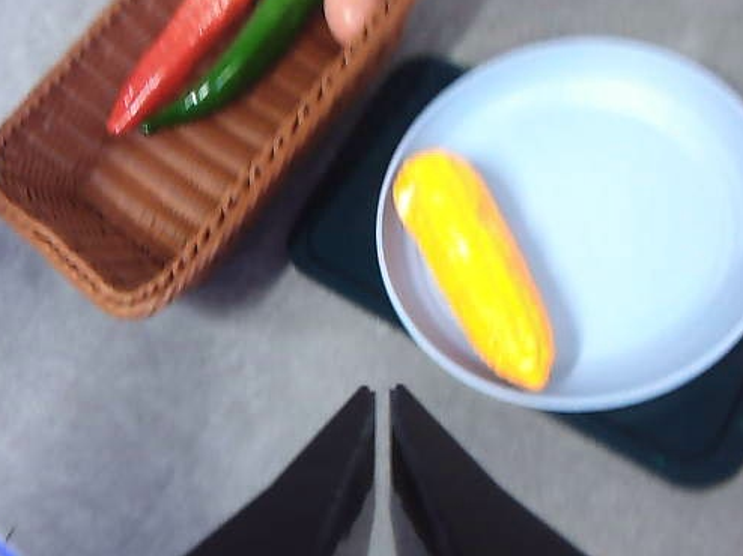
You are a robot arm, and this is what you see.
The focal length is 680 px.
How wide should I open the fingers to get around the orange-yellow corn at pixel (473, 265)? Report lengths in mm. 46 millimeters.
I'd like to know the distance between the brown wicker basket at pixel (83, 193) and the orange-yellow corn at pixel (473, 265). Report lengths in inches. 11.5 inches.
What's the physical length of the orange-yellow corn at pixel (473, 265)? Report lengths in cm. 13.7 centimeters.
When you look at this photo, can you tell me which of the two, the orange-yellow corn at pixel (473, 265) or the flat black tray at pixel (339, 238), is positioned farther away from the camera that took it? The flat black tray.
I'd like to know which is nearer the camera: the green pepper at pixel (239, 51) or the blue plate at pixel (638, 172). The blue plate.
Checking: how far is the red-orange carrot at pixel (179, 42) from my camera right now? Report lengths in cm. 45.4 centimeters.
